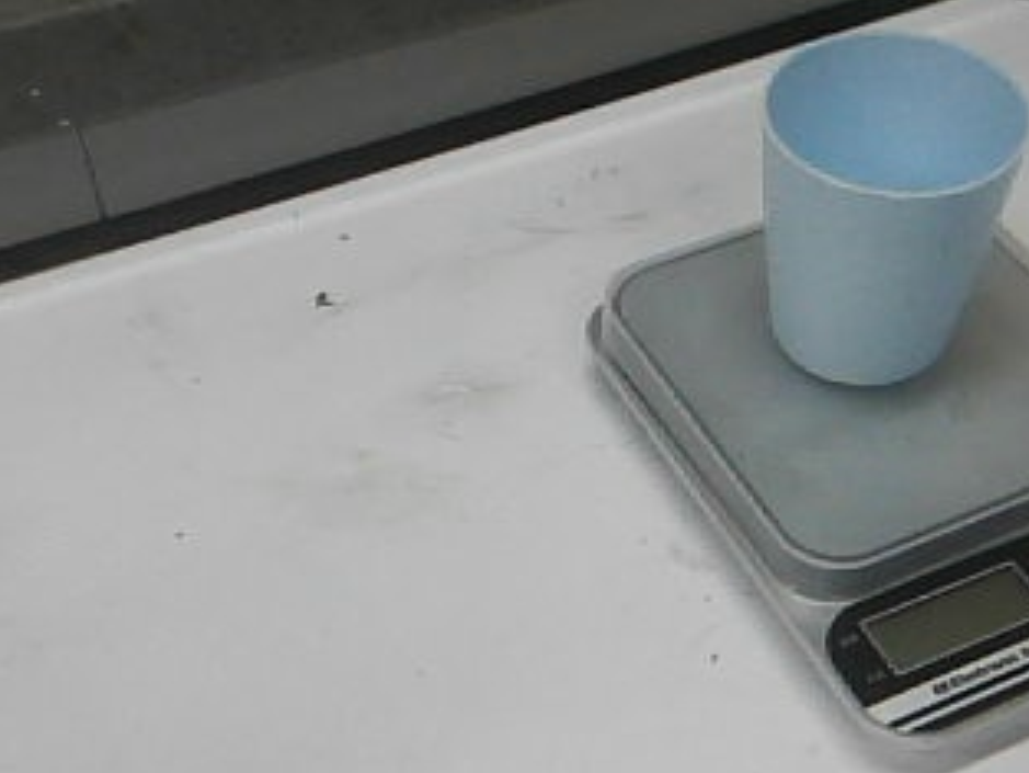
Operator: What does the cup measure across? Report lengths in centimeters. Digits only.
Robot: 6.5
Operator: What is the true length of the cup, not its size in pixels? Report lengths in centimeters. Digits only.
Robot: 9.9
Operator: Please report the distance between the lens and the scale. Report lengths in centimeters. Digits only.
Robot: 48.1
